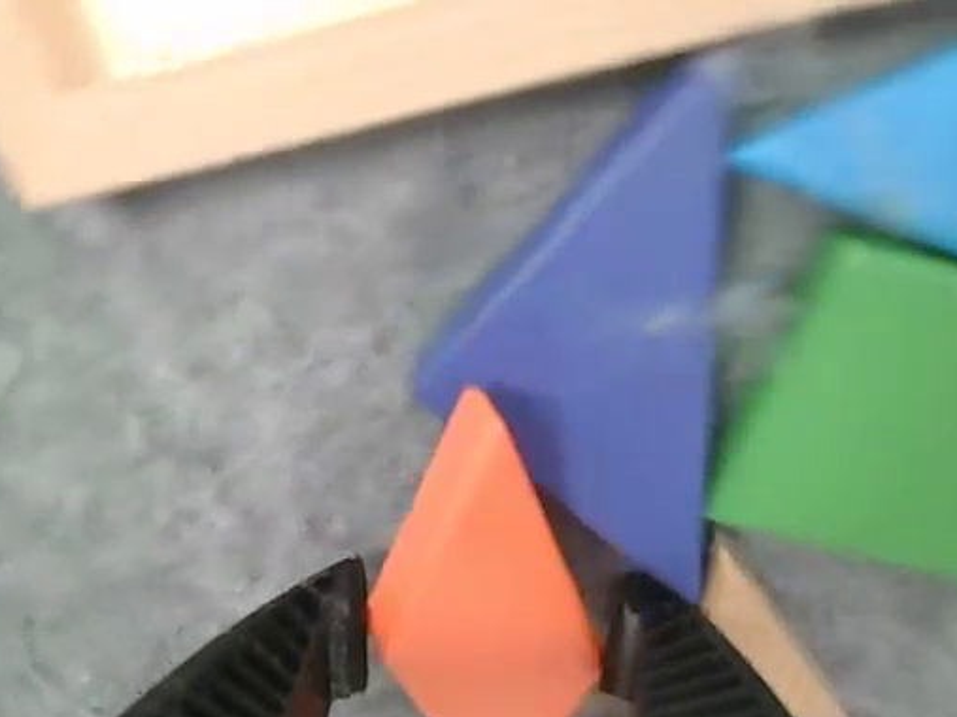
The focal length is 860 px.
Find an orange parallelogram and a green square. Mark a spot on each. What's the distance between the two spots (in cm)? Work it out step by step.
Orange parallelogram: at (480, 602), depth ≈ 10.5 cm
Green square: at (878, 416), depth ≈ 9.5 cm
Difference across the image ≈ 4.9 cm
Depth difference = 10.5 - 9.5 = 1.0 cm
Straight-line distance = √(difference across the image² + depth difference²) = √(4.9² + 1.0²) = 5.0 cm
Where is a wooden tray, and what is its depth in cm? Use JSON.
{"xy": [319, 83], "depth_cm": 8.4}
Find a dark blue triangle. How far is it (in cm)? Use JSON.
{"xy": [612, 361], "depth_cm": 9.7}
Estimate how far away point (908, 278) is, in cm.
8.8
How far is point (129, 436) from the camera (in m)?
0.116
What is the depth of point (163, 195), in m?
0.101
